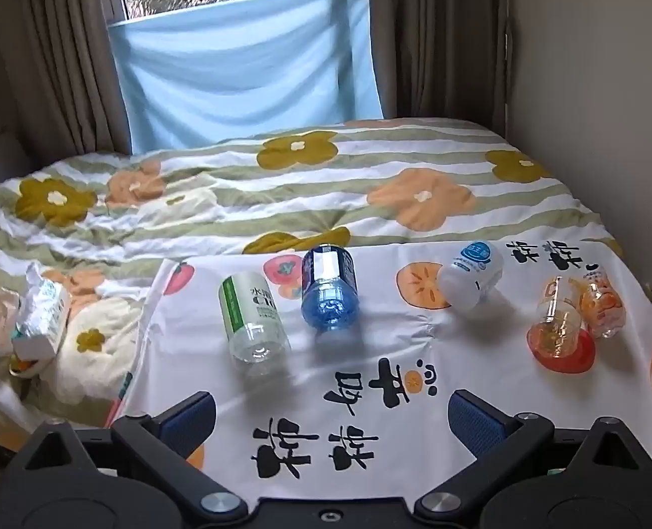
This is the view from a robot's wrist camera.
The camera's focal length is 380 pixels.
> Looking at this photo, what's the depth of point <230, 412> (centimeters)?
approximately 35.2 cm
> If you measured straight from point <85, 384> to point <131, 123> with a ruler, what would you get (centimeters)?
approximately 139.3 cm
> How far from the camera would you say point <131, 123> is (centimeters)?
approximately 141.4 cm
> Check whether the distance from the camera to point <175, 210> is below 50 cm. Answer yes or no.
no
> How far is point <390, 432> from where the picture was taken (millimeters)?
approximately 327 mm
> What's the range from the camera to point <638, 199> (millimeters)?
approximately 704 mm
